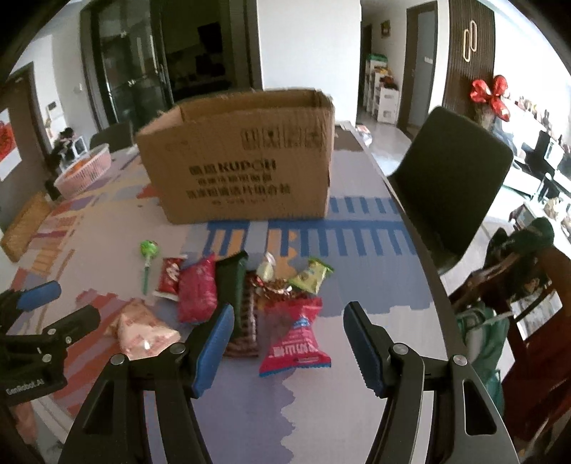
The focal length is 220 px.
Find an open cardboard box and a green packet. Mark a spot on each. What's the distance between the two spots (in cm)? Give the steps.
Open cardboard box: at (242, 160), depth ~ 22.4 cm
Green packet: at (312, 276), depth ~ 22.1 cm
Gap in the image plane ~ 14.5 cm
Depth gap = 22.4 - 22.1 = 0.3 cm
Straight-line distance = sqrt(gap in the image plane**2 + depth gap**2) = sqrt(14.5**2 + 0.3**2) = 14.5 cm
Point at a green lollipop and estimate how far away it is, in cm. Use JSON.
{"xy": [148, 257], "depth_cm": 24.9}
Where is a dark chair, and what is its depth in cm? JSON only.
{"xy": [452, 178], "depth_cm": 49.3}
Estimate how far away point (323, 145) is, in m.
0.209
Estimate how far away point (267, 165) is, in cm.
22.9
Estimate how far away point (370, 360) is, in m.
0.073
